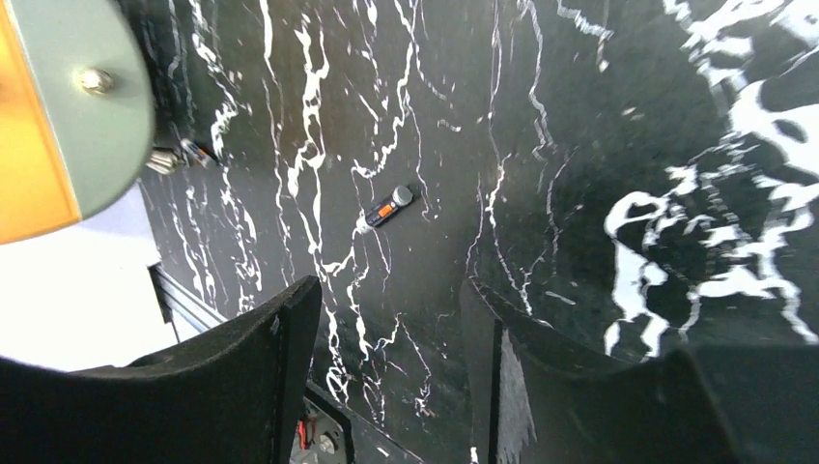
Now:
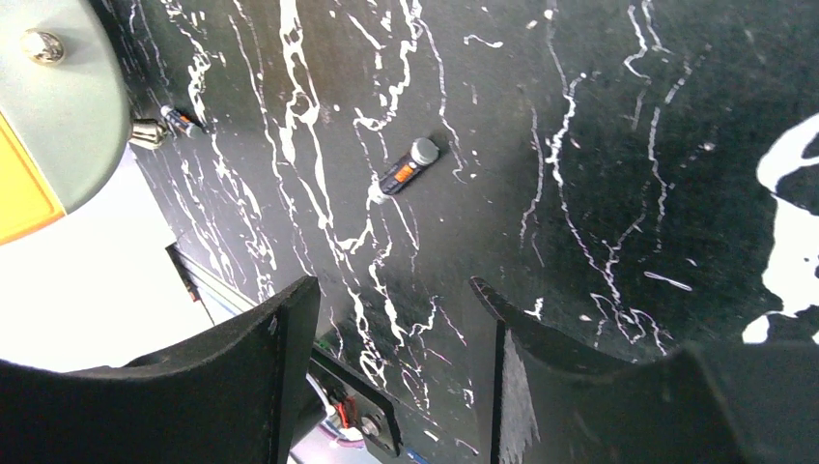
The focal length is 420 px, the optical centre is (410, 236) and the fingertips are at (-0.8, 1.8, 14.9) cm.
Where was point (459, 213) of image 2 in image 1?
[423, 244]
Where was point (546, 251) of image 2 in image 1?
[483, 275]
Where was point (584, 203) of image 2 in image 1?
[509, 240]
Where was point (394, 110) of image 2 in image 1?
[383, 164]
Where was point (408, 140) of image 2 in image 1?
[391, 186]
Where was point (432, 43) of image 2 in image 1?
[415, 122]
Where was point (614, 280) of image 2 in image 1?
[528, 298]
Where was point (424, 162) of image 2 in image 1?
[401, 204]
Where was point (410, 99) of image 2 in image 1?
[396, 157]
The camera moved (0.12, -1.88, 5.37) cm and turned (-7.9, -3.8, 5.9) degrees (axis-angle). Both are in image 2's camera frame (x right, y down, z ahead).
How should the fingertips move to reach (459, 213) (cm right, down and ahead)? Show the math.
In image 1: (423, 244)
Lens distortion: small
With the camera's turn undone = (423, 244) rotated by (7.9, 3.8, -5.9) degrees = (449, 183)
Shift in y = 183 - 213 = -30 px
Pixels from centre = 183 - 236 = -53 px
Depth = (focal length · move down - pixels from centre · move ahead) / shift = (420 · (-1.88) - (-53) · 5.37) / (-30) = (-789.6 - (-284.61)) / (-30) = -504.99 / (-30) = 16.8 cm
Right of the camera = (x - centre x) · depth / focal length = (459 - 410) · 16.8 / 420 = 2.0 cm
Down from the camera = (y - centre y) · depth / focal length = (213 - 236) · 16.8 / 420 = -0.9 cm
Offset = (right, down, depth) - fingertips = (2.0, -0.9, 16.8) - (-0.8, 1.8, 14.9) = (2.8, -2.7, 1.9) cm
Between the fingers? no
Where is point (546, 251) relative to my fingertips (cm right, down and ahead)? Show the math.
In image 1: (483, 275)
Lens distortion: small
With the camera's turn undone = (483, 275) rotated by (7.9, 3.8, -5.9) degrees = (513, 208)
Shift in y = 208 - 251 = -43 px
Pixels from centre = 208 - 236 = -28 px
Depth = (focal length · move down - pixels from centre · move ahead) / shift = (420 · (-1.88) - (-28) · 5.37) / (-43) = (-789.6 - (-150.36)) / (-43) = -639.24 / (-43) = 14.9 cm
Right of the camera = (x - centre x) · depth / focal length = (546 - 410) · 14.9 / 420 = 4.8 cm
Down from the camera = (y - centre y) · depth / focal length = (251 - 236) · 14.9 / 420 = 0.5 cm
Offset = (right, down, depth) - fingertips = (4.8, 0.5, 14.9) - (-0.8, 1.8, 14.9) = (5.6, -1.3, 0.0) cm
Between the fingers? no
